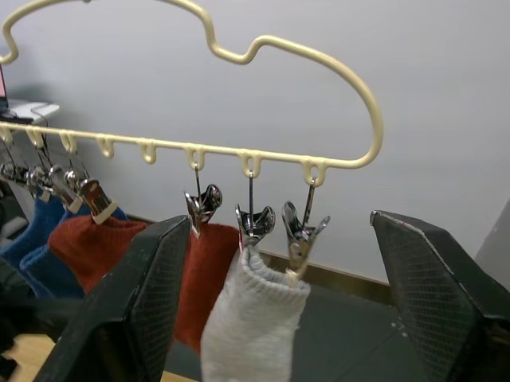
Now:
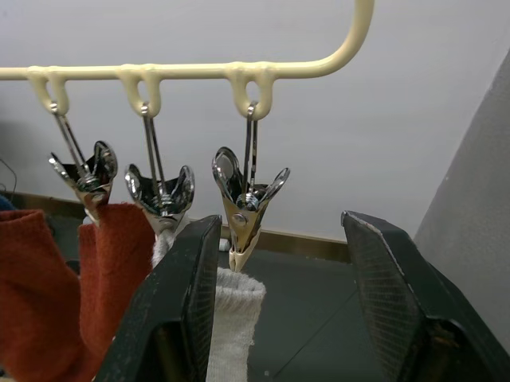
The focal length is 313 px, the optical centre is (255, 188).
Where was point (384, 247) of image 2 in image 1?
on the gripper
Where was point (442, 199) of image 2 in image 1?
[490, 249]
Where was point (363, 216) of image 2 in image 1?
on the gripper
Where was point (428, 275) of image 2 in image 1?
on the gripper
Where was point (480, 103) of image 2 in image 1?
out of view
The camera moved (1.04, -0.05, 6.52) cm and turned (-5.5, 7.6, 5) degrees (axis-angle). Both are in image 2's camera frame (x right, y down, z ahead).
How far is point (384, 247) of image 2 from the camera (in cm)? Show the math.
Same point in image 1: it moves with the camera, so can't triangulate
Depth by eye ≈ 7.5 cm
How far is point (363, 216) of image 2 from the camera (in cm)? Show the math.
Same point in image 1: it moves with the camera, so can't triangulate
Depth by eye ≈ 9.7 cm
